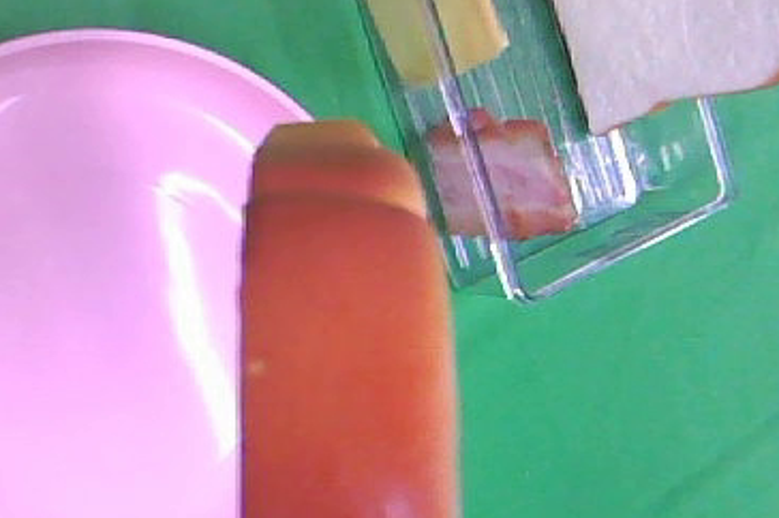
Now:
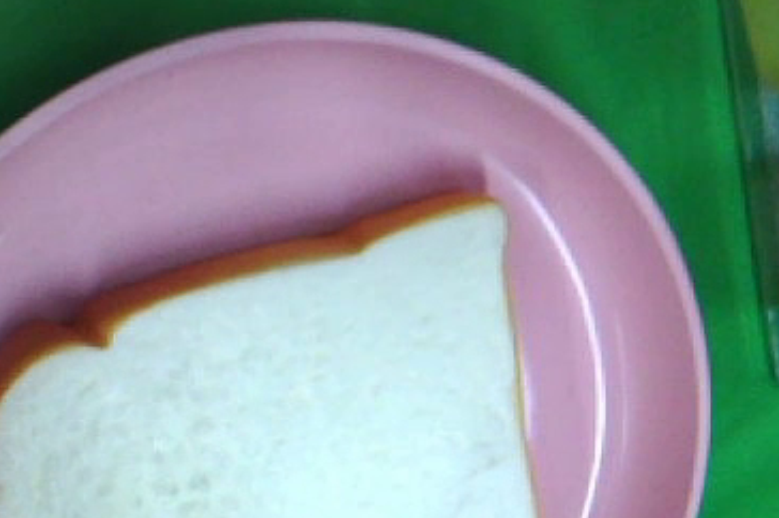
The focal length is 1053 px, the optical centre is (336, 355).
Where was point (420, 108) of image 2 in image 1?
[178, 91]
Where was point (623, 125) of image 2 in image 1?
[318, 113]
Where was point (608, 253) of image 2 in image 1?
hidden
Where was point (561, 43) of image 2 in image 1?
[267, 60]
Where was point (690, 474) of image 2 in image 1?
hidden
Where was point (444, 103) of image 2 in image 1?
[193, 86]
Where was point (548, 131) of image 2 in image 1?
[264, 99]
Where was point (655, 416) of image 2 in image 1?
hidden
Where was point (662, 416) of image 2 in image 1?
hidden
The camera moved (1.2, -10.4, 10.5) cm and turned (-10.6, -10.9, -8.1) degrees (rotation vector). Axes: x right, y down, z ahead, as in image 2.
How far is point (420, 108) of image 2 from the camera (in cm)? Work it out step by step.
Same point in image 1: (178, 91)
Lens distortion: small
With the camera's turn undone = (178, 91) rotated by (10.6, 10.9, 8.1) degrees = (431, -133)
Shift in y = -133 - 108 = -241 px
Pixels from centre = -133 - 355 = -488 px
Depth = (focal length * move down - pixels from centre * move ahead) / shift = (1053 * (-10.4) - (-488) * 10.5) / (-241) = (-10951.2 - (-5124)) / (-241) = -5827.2 / (-241) = 24.2 cm
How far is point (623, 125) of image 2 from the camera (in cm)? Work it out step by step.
Same point in image 1: (318, 113)
Lens distortion: small
With the camera's turn undone = (318, 113) rotated by (10.6, 10.9, 8.1) degrees = (578, -96)
Shift in y = -96 - 125 = -221 px
Pixels from centre = -96 - 355 = -451 px
Depth = (focal length * move down - pixels from centre * move ahead) / shift = (1053 * (-10.4) - (-451) * 10.5) / (-221) = (-10951.2 - (-4735.5)) / (-221) = -6215.7 / (-221) = 28.1 cm
